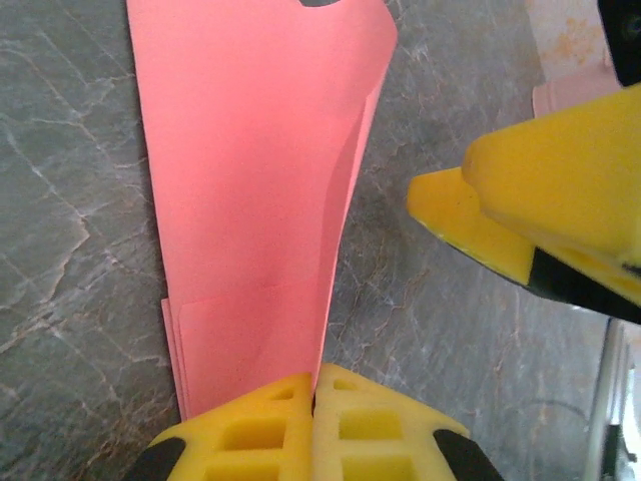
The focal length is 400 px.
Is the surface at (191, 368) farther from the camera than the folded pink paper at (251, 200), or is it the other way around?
The folded pink paper at (251, 200)
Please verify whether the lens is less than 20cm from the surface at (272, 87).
Yes
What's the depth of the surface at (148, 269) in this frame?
About 9.6cm
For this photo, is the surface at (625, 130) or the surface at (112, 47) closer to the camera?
The surface at (625, 130)
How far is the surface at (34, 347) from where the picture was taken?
About 7.7cm
